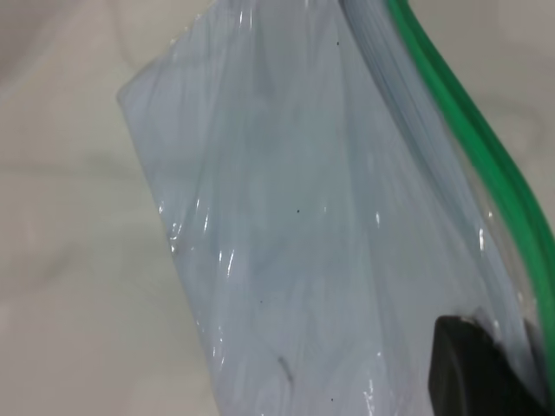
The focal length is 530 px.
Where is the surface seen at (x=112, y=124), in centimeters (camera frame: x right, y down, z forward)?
(-11.8, -6.5, 39.0)

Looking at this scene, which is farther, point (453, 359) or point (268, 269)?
point (268, 269)

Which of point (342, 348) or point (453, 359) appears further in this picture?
point (342, 348)

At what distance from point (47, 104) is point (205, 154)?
0.527ft

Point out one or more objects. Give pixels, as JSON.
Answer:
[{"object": "green zipper", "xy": [467, 138]}]

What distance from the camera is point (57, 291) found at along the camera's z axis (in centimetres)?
36.4

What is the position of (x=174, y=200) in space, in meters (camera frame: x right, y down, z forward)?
(-0.065, -0.008, 0.350)

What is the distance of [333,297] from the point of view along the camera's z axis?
29.3cm

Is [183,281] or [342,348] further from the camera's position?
[183,281]

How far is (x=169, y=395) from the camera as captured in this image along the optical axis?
12.32 inches

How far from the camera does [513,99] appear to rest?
28.4 centimetres

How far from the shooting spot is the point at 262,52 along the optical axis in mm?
346

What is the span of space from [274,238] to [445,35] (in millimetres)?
154

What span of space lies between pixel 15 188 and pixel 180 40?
170 mm

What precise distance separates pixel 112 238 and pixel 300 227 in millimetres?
135

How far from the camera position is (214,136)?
0.348 metres

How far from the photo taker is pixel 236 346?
1.001ft

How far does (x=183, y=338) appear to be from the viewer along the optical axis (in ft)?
1.051
